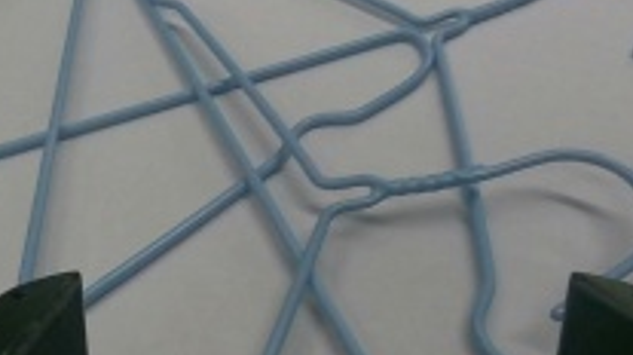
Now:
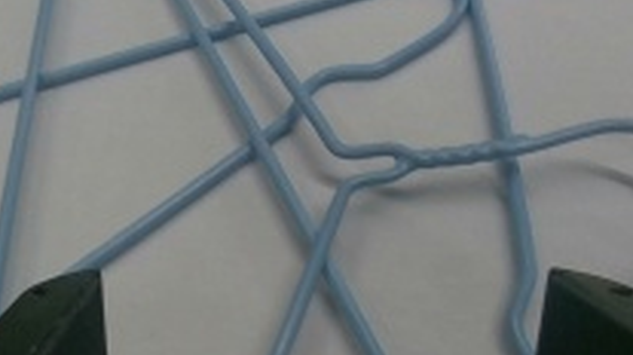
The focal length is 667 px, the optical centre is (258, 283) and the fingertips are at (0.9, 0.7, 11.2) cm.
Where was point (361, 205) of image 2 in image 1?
[342, 230]
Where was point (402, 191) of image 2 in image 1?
[377, 217]
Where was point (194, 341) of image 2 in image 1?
[195, 347]
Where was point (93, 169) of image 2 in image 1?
[107, 206]
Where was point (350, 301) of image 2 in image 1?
[333, 310]
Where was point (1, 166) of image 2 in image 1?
[26, 205]
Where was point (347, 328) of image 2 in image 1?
[331, 334]
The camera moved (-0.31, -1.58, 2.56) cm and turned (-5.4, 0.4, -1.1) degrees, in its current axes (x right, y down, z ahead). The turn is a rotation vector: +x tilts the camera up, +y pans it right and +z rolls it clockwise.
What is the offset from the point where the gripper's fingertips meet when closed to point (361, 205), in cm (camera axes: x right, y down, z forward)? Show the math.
Match in image 1: (342, 230)
Lens distortion: small
Corrected for the turn = (342, 230) rotated by (5.4, -0.4, 1.1) degrees = (340, 168)
Parallax in y = 168 - 205 = -37 px
Pixels from centre = 168 - 283 = -115 px
Depth = (focal length · move down - pixels from centre · move ahead) / parallax = (667 · (-1.58) - (-115) · 2.56) / (-37) = (-1053.86 - (-294.4)) / (-37) = -759.46 / (-37) = 20.5 cm
Right of the camera = (x - centre x) · depth / focal length = (361 - 258) · 20.5 / 667 = 3.2 cm
Down from the camera = (y - centre y) · depth / focal length = (205 - 283) · 20.5 / 667 = -2.4 cm
From the fingertips = (right, down, depth) - fingertips = (3.2, -2.4, 20.5) - (0.9, 0.7, 11.2) = (2.3, -3.1, 9.3) cm
Would the fingertips close on that exact spot? no
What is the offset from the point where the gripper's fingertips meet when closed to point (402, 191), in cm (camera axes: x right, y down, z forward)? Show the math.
Match in image 1: (377, 217)
Lens distortion: small
Corrected for the turn = (377, 217) rotated by (5.4, -0.4, 1.1) degrees = (376, 155)
Parallax in y = 155 - 191 = -36 px
Pixels from centre = 155 - 283 = -128 px
Depth = (focal length · move down - pixels from centre · move ahead) / parallax = (667 · (-1.58) - (-128) · 2.56) / (-36) = (-1053.86 - (-327.68)) / (-36) = -726.18 / (-36) = 20.2 cm
Right of the camera = (x - centre x) · depth / focal length = (402 - 258) · 20.2 / 667 = 4.4 cm
Down from the camera = (y - centre y) · depth / focal length = (191 - 283) · 20.2 / 667 = -2.8 cm
From the fingertips = (right, down, depth) - fingertips = (4.4, -2.8, 20.2) - (0.9, 0.7, 11.2) = (3.5, -3.5, 9.0) cm
Would the fingertips close on that exact spot? no
